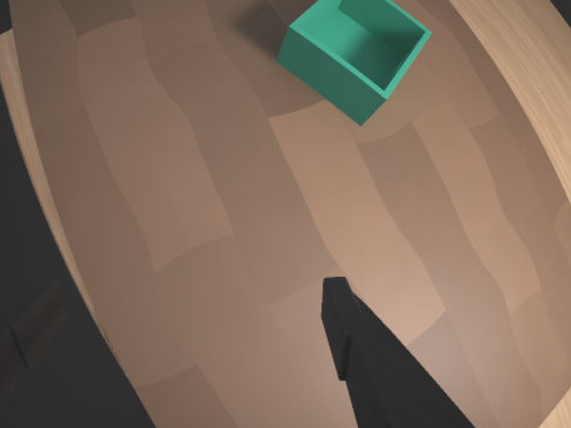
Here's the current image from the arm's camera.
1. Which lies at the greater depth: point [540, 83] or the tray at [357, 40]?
point [540, 83]
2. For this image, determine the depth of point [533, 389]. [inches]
10.5 inches
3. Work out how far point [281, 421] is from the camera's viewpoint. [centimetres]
21.7 centimetres
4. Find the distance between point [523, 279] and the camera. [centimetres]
28.6 centimetres
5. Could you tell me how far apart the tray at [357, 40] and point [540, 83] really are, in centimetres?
25.5 centimetres
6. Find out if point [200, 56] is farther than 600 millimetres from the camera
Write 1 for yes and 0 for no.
0
